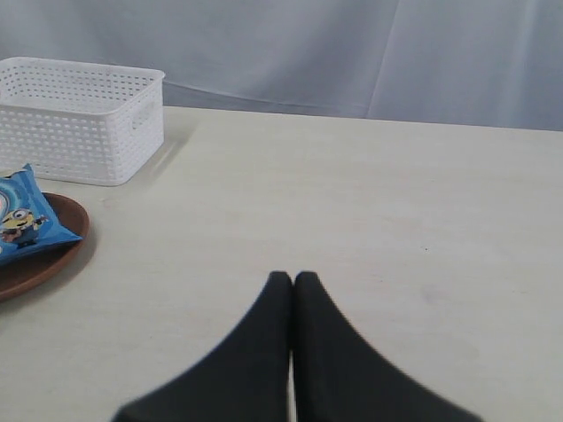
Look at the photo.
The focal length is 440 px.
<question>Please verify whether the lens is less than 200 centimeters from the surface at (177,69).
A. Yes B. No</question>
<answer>A</answer>
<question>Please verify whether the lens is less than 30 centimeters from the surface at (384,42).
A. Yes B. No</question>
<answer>B</answer>
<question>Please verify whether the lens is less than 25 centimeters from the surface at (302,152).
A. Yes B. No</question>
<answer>B</answer>
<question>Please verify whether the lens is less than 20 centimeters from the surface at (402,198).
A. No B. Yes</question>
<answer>A</answer>
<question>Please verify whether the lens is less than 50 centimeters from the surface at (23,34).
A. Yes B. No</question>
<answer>B</answer>
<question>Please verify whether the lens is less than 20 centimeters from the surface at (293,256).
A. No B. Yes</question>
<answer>A</answer>
